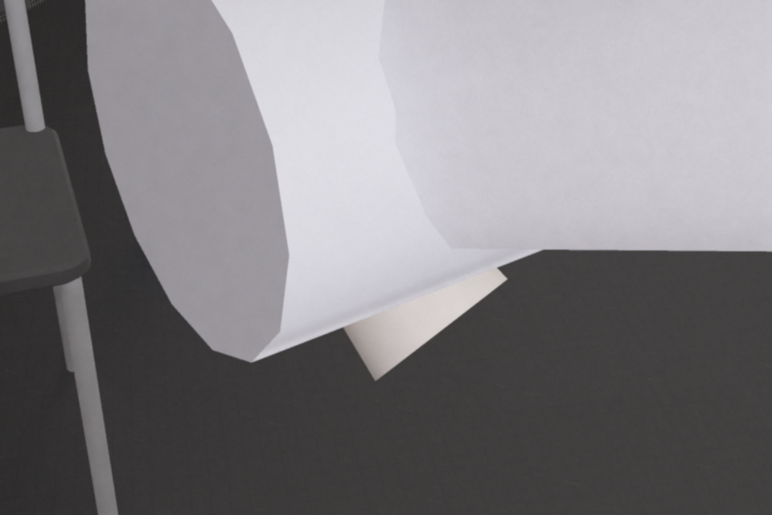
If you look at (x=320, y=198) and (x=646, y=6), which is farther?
(x=320, y=198)

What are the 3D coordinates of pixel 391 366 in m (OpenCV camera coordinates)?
(0.002, 0.042, 0.458)

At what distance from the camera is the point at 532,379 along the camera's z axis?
2038 mm

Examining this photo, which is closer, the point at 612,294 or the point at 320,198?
the point at 320,198

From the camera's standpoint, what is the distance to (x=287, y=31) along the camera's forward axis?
18.3 centimetres

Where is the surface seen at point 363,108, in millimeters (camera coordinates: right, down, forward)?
(-3, -23, 187)

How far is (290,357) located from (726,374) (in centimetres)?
75.7

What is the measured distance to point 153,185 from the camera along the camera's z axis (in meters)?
0.229

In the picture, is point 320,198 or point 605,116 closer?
point 605,116

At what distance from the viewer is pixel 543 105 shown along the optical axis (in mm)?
169

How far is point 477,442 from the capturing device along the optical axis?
74.85 inches

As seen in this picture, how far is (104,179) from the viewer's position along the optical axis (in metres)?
2.603

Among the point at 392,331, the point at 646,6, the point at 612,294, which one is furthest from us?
the point at 612,294

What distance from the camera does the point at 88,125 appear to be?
9.236ft

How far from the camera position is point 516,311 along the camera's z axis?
86.84 inches

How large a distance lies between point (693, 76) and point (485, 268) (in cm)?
8.9

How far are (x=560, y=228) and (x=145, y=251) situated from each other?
0.097 meters

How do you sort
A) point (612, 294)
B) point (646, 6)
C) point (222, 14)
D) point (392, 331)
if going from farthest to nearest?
1. point (612, 294)
2. point (392, 331)
3. point (222, 14)
4. point (646, 6)

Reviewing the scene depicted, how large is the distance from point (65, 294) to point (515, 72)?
1414 mm

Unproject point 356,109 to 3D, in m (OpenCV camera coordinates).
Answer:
(-0.005, -0.023, 0.186)

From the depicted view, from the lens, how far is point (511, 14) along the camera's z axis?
17.2 cm
